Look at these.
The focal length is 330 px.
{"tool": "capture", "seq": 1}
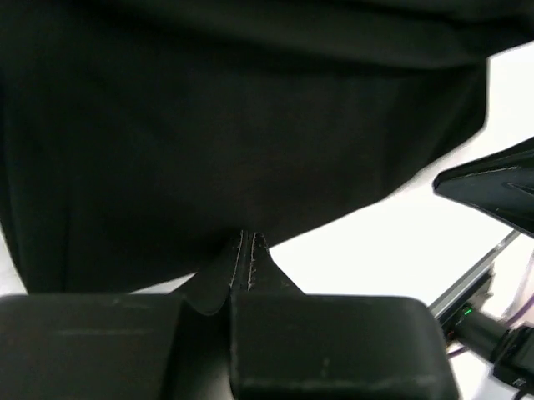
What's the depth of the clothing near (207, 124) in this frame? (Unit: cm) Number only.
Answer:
14.4
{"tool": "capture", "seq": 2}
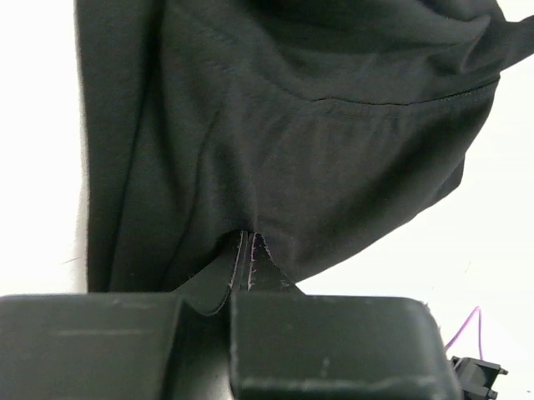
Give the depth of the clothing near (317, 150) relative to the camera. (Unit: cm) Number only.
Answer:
17.4
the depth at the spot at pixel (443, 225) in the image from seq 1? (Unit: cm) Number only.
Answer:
34.2
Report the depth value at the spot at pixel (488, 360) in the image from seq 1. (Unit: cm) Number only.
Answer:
42.5
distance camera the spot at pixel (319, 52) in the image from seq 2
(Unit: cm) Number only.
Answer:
15.1
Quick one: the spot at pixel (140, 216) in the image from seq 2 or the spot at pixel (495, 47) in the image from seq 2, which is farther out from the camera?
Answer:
spot at pixel (495, 47) in the image from seq 2
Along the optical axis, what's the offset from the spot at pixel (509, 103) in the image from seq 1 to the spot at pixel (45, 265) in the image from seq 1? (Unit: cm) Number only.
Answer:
-20.0
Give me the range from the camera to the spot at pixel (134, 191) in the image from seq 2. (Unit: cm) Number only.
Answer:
11.3
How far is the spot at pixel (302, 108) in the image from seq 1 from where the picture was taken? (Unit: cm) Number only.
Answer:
17.1
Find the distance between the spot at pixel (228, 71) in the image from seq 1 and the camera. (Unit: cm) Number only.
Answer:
14.0
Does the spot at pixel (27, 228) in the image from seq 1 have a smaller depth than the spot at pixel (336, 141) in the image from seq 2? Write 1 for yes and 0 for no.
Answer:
1
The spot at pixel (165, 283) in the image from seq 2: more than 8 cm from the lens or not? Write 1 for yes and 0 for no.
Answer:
1
